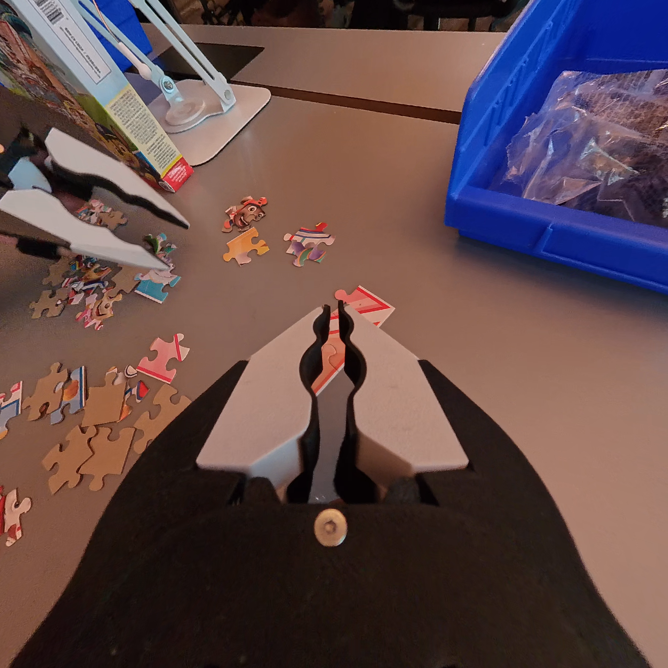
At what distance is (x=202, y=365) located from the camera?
234mm

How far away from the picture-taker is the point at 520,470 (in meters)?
0.063

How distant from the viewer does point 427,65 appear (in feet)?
1.148

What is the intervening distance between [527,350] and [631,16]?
1.092ft

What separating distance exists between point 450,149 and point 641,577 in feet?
1.097

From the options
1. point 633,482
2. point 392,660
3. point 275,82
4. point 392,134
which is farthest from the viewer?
point 275,82

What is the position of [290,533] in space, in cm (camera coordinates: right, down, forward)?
(-0.8, 3.5, 4.9)

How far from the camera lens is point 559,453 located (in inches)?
6.26

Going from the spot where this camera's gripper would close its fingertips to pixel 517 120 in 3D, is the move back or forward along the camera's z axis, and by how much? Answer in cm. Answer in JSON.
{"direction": "forward", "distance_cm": 7.5}

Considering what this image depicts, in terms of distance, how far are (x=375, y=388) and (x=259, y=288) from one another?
19.8 cm

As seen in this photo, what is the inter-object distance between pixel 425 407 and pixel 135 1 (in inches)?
17.73

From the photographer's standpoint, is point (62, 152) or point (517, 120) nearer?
point (62, 152)

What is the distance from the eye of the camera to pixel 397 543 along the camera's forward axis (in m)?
0.047

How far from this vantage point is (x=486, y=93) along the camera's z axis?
0.162 meters

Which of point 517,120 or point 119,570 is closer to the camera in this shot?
point 119,570

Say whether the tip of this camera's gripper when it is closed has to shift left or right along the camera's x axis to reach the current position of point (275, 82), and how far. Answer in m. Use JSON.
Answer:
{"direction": "left", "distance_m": 0.086}

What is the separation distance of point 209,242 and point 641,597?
0.388 metres

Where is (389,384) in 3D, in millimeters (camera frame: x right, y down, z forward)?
(17, 15, 85)

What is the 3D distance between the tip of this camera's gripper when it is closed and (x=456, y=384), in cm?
10.0

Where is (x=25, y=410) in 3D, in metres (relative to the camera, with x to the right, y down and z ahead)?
(-0.277, 0.068, 0.252)

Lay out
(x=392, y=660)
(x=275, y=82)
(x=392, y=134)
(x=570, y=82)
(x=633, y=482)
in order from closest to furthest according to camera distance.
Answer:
(x=392, y=660) < (x=633, y=482) < (x=570, y=82) < (x=392, y=134) < (x=275, y=82)

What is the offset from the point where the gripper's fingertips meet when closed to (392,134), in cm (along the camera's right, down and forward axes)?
(6.4, -20.5, 15.6)

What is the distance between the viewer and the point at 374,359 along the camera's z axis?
0.095 metres

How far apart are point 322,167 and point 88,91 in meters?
0.218

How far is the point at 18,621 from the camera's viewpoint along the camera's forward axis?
0.180 m

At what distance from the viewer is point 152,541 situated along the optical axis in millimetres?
51

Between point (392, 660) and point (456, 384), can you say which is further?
point (456, 384)
